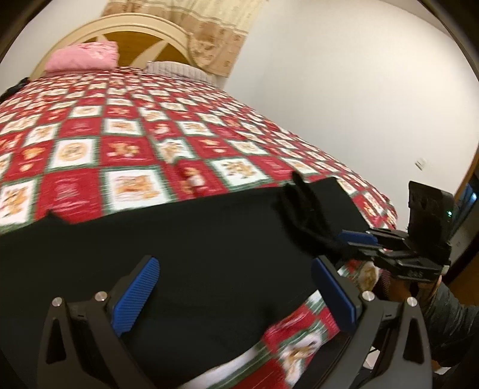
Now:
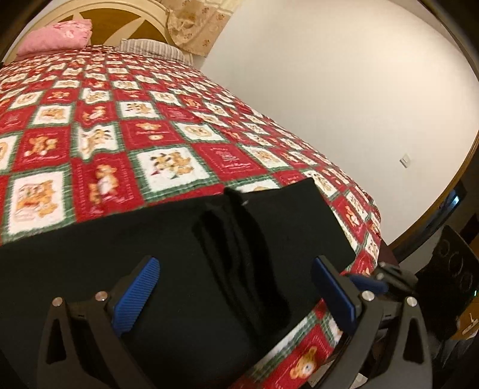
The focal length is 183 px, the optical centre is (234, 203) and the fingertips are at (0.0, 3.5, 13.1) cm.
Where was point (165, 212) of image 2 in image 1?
[252, 195]
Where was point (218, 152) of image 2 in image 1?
[266, 162]
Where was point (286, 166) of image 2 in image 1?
[316, 172]
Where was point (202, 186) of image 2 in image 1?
[266, 183]
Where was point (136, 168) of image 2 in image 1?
[214, 170]
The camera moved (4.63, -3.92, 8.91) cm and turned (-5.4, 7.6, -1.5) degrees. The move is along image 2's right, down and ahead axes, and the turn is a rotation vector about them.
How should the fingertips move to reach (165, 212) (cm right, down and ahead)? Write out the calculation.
Same point in image 1: (252, 195)
Lens distortion: small
Corrected for the turn = (252, 195) rotated by (5.4, -7.6, 1.5) degrees = (228, 178)
Shift in x = 228 - 165 = 63 px
Pixels from centre = 228 - 234 = -6 px
Depth = (focal length * move right - pixels from centre * move ahead) / shift = (183 * 4.63 - (-6) * 8.91) / 63 = (847.29 - (-53.46)) / 63 = 900.75 / 63 = 14.3 cm
Right of the camera ~ -5.6 cm
Down from the camera ~ 0.7 cm
From the fingertips = (right, down, depth) - fingertips = (-5.6, 0.7, 14.3) - (0.0, 3.5, 13.1) = (-5.6, -2.8, 1.2) cm
Between the fingers? no
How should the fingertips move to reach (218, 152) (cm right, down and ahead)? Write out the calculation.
Same point in image 1: (266, 162)
Lens distortion: too large to triangulate
Depth by eye ~ 27.2 cm
Right of the camera ~ -2.5 cm
Down from the camera ~ -7.9 cm
From the fingertips = (right, down, depth) - fingertips = (-2.5, -7.9, 27.2) - (0.0, 3.5, 13.1) = (-2.5, -11.4, 14.1) cm
Between the fingers? no
